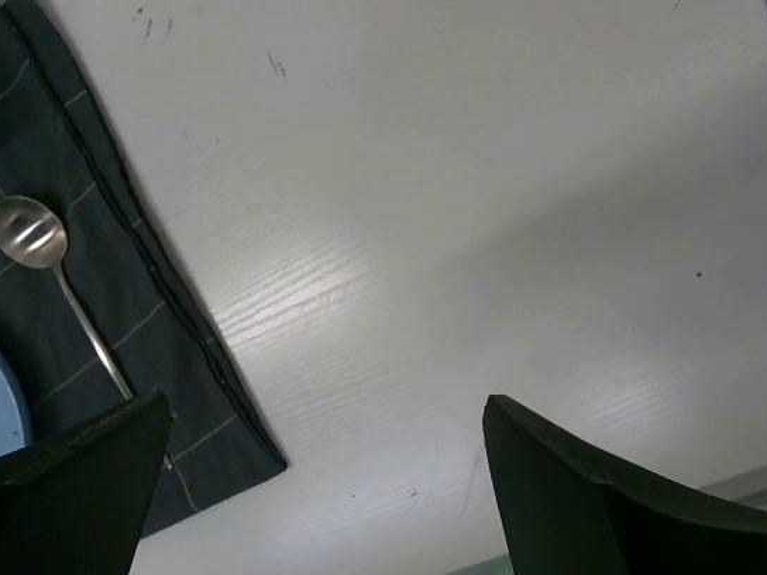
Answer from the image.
In camera coordinates, the cloth at pixel x=45, y=148 has a depth of 363 mm.
The spoon is located 308 mm from the end effector's fingertips.
The TCP must translate sideways to align with the cloth at pixel x=45, y=148, by 195 mm left.
